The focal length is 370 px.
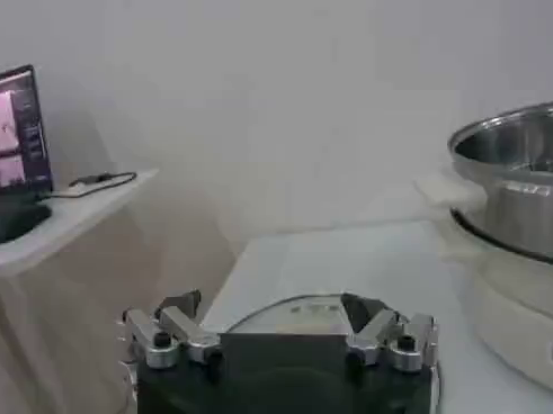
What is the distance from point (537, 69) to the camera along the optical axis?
1.995ft

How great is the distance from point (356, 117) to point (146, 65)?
0.457 meters

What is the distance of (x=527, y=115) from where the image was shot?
0.467 meters

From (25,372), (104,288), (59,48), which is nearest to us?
(59,48)

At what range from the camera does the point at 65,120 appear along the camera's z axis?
0.889m

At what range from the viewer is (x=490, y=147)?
0.462 meters

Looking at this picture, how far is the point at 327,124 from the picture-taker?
73.1 cm

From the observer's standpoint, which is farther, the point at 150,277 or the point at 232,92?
the point at 150,277

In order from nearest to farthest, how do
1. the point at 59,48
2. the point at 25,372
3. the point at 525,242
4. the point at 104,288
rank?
the point at 525,242 → the point at 59,48 → the point at 104,288 → the point at 25,372

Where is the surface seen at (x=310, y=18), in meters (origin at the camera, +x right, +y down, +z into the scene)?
(0.060, -0.338, 0.668)

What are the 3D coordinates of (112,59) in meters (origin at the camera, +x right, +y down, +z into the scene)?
(-0.365, -0.328, 0.799)

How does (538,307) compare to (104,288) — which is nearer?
(538,307)

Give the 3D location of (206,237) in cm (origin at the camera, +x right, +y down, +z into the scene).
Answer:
(-17.3, 7.6, 90.8)

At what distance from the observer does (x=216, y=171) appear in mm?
834

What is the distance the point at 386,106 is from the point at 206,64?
14.36 inches

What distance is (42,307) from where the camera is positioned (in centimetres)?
118.4

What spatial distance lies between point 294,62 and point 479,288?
50.2 centimetres

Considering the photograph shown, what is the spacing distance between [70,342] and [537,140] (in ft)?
4.504

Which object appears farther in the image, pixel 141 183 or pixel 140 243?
pixel 140 243

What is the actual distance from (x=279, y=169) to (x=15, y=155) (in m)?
0.572

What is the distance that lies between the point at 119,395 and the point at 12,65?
108.4 centimetres

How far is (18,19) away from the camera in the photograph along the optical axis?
2.700 ft

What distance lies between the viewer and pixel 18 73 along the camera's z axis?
743 millimetres
